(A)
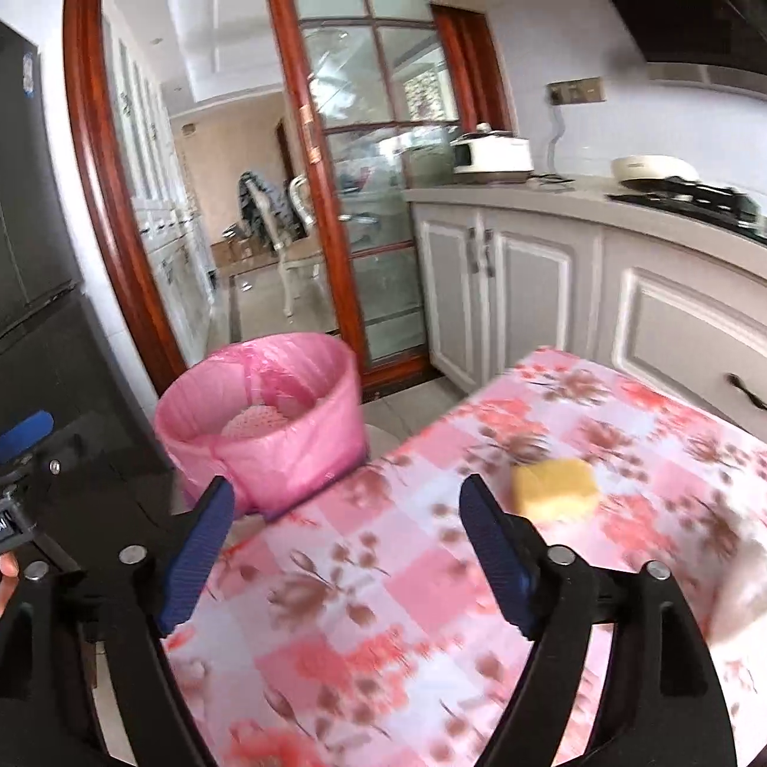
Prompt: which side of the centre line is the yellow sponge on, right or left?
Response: right

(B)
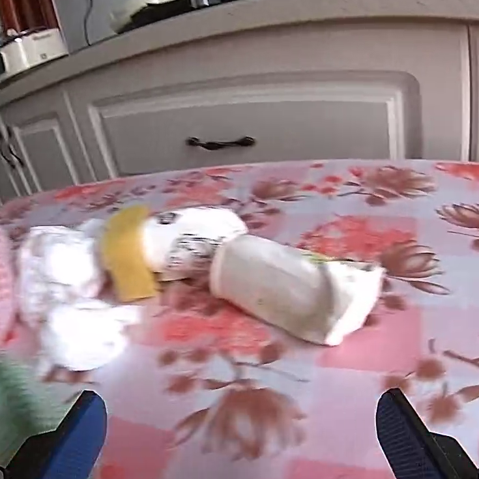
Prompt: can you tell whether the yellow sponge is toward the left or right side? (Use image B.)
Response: left

